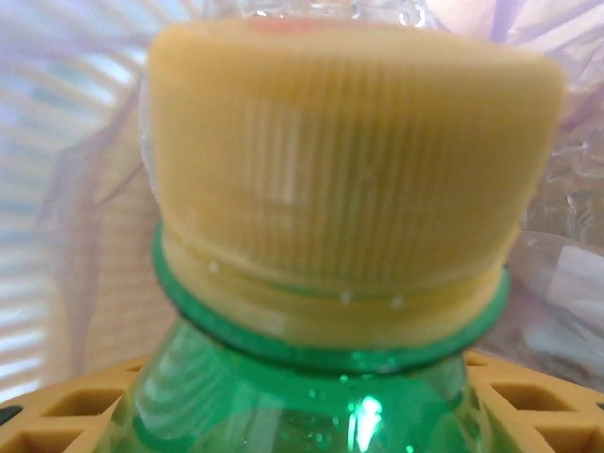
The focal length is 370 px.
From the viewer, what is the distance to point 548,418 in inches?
2.30

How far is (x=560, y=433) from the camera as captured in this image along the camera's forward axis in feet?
0.190

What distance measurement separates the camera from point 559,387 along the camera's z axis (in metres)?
0.068

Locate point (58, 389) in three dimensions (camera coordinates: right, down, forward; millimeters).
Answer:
(-46, 31, 71)

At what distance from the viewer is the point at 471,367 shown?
77 mm

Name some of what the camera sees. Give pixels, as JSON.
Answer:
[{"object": "yellow cap", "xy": [349, 170]}, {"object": "green bottle", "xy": [311, 397]}]

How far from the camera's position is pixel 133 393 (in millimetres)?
69

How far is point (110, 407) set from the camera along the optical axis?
0.065m

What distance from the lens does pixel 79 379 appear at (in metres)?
0.074

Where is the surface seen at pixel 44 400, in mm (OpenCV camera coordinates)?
(-46, 32, 67)

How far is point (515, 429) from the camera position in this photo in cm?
5.6
